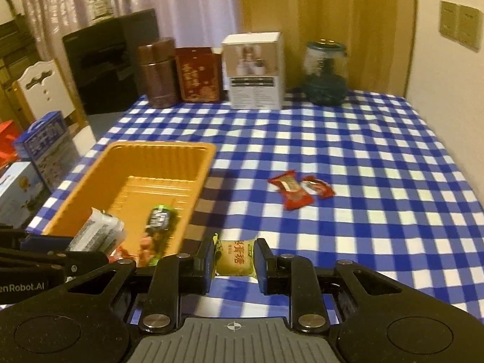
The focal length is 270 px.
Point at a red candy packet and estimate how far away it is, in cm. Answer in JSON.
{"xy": [296, 197], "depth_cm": 39.4}
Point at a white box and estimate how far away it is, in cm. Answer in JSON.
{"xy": [252, 58], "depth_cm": 58.1}
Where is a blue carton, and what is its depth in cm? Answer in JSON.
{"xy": [46, 144], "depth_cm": 81.7}
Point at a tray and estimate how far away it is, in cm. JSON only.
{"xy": [132, 177], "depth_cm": 49.5}
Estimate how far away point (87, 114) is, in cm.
102.0
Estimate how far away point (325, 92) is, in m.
0.624
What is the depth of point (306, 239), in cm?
35.3
